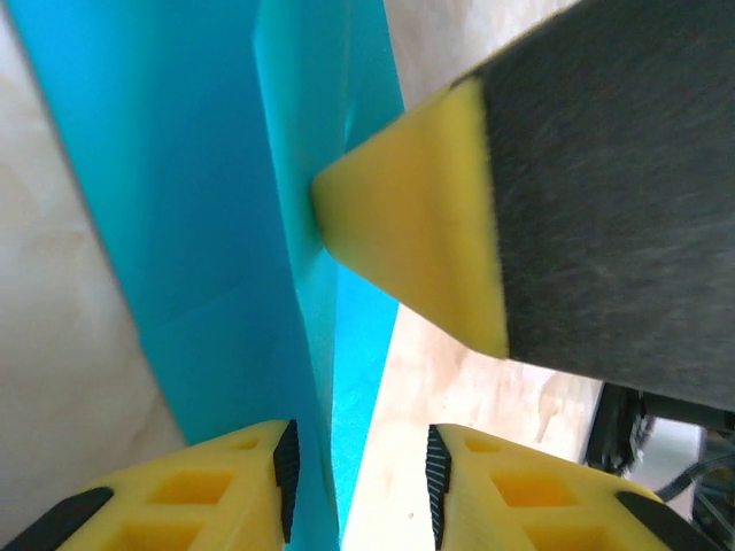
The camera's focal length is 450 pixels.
- the point at (x=535, y=475)-to-point at (x=377, y=61) depth gap (centimeters): 5.9
- distance camera to the point at (x=134, y=483) (centimeters): 6.6
- closer to camera (the point at (x=315, y=277) vs the point at (x=424, y=76)): point at (x=315, y=277)
